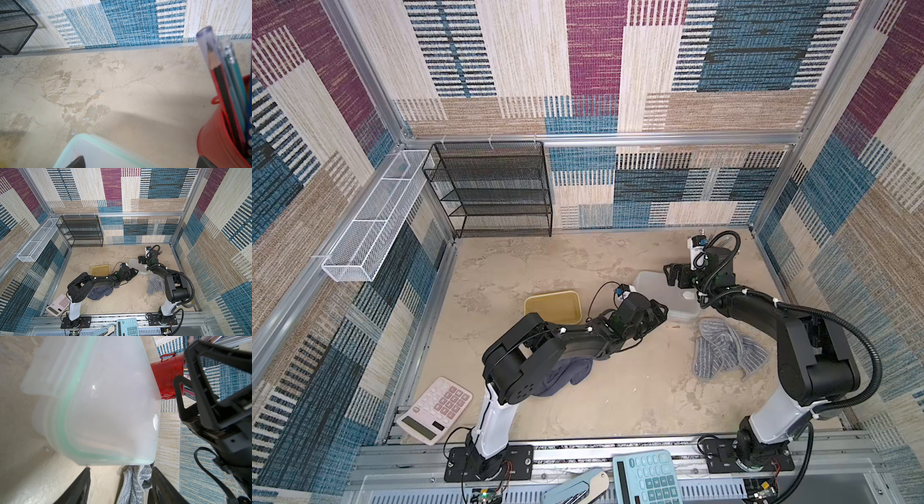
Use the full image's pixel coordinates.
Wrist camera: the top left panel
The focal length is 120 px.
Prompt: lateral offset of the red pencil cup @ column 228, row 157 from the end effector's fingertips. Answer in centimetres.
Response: 7.4cm to the right

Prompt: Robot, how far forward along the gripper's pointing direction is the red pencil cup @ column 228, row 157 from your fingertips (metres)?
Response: Roughly 0.006m

